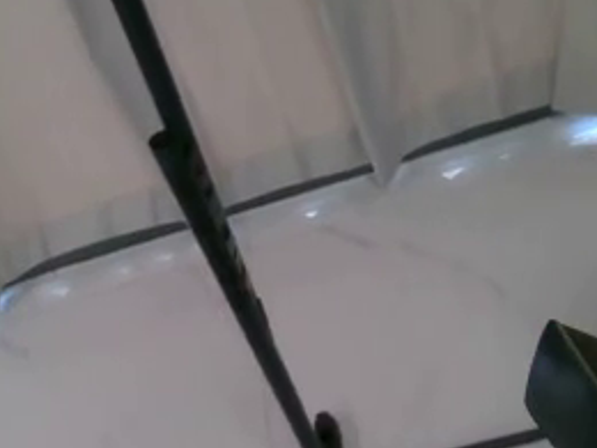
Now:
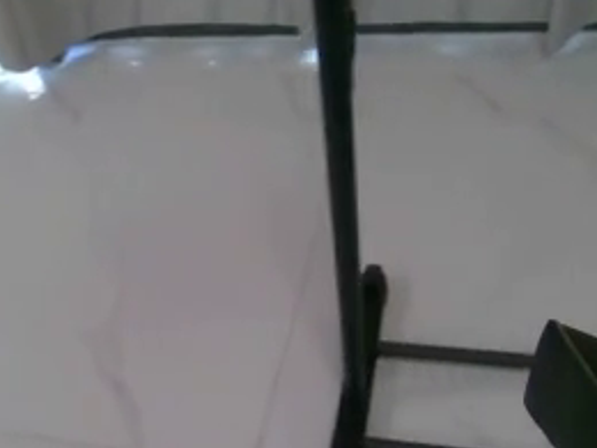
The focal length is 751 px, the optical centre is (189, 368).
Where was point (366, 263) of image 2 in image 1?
[313, 409]
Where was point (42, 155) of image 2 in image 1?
[10, 398]
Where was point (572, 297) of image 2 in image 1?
[479, 385]
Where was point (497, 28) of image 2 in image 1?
[337, 178]
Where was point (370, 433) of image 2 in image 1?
out of view
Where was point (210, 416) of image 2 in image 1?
out of view
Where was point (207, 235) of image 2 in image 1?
[177, 426]
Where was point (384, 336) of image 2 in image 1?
out of view
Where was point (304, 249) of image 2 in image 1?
[259, 412]
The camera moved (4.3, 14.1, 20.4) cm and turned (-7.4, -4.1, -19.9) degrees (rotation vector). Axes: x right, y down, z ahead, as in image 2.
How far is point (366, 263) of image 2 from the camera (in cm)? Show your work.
Match in image 1: (313, 409)
Lens distortion: small
Corrected for the turn = (313, 409) rotated by (7.4, 4.1, 19.9) degrees = (363, 363)
Disparity in y = 363 - 263 = 100 px
Pixels from centre = 363 - 368 = -5 px
Depth = (focal length * move down - pixels from centre * move ahead) / disparity = (751 * 14.1 - (-5) * 20.4) / 100 = (10589.1 - (-102)) / 100 = 10691.1 / 100 = 106.9 cm
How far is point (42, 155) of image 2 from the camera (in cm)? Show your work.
Match in image 1: (10, 398)
Lens distortion: small
Corrected for the turn = (10, 398) rotated by (7.4, 4.1, 19.9) degrees = (81, 250)
Disparity in y = 250 - 155 = 95 px
Pixels from centre = 250 - 368 = -118 px
Depth = (focal length * move down - pixels from centre * move ahead) / disparity = (751 * 14.1 - (-118) * 20.4) / 95 = (10589.1 - (-2407.2)) / 95 = 12996.3 / 95 = 136.8 cm
